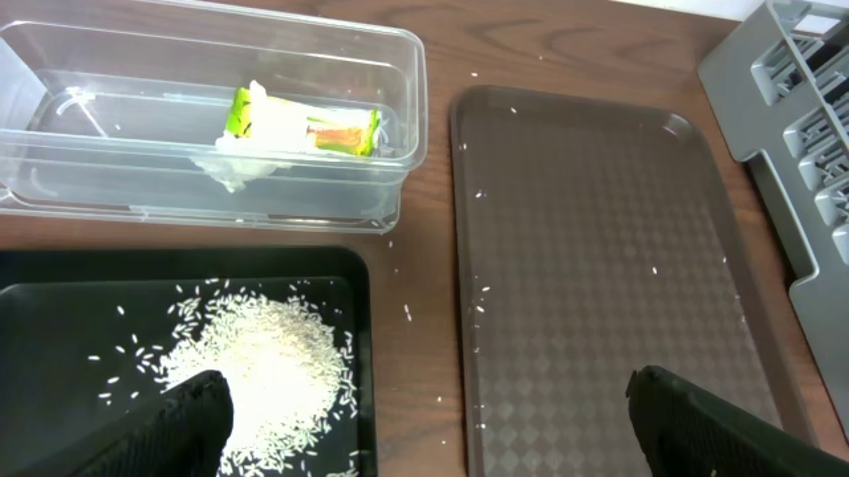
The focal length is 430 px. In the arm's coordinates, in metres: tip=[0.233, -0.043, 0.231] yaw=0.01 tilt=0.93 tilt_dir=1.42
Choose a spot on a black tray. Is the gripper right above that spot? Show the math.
Black tray: at (66, 289)
Going straight down, the gripper lands at: (355, 433)
Error right in the picture ~ -0.216 m
Error up in the picture ~ 0.093 m
Picture right, in the arm's axes = (cos(yaw), sin(yaw)) = (cos(0.01), sin(0.01)) = (1.000, 0.010)
Picture up, in the arm's axes = (-sin(yaw), cos(yaw)) = (-0.010, 1.000)
Move = error right * picture right + error up * picture up = -0.216 * (1.000, 0.010) + 0.093 * (-0.010, 1.000) = (-0.217, 0.091) m
New position = tip + move = (0.233, -0.043) + (-0.217, 0.091) = (0.016, 0.048) m
Length of the move = sqrt((-0.217)**2 + 0.091**2) = 0.235 m
Lined up (within 0.02 m)? 0.235 >= 0.02, so no
